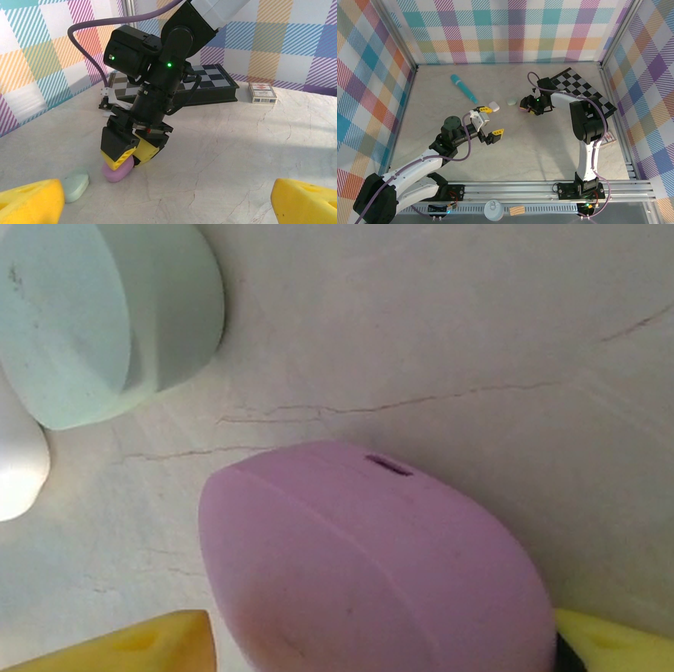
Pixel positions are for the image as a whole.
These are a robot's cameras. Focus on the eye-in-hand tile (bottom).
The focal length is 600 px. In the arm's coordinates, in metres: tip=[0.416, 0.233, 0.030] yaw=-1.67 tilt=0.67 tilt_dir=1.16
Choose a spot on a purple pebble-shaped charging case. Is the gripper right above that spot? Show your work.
Purple pebble-shaped charging case: pixel (369, 620)
Where the gripper would land: (371, 642)
Gap right in the image ≈ 0.011 m
Gap up in the image ≈ 0.016 m
Image right, in the arm's axes = (cos(yaw), sin(yaw)) = (cos(-1.67), sin(-1.67)) = (-0.099, -0.995)
Image up, in the arm's axes = (-sin(yaw), cos(yaw)) = (0.995, -0.099)
Move = gap right × image right + gap up × image up = 0.011 × (-0.099, -0.995) + 0.016 × (0.995, -0.099) = (0.015, -0.013) m
Goal = tip + move = (0.416, 0.233) + (0.015, -0.013) = (0.431, 0.220) m
Length of the move = √(0.015² + (-0.013)²) = 0.01985 m
Lined up (within 0.02 m)? 0.01985 < 0.02, so yes
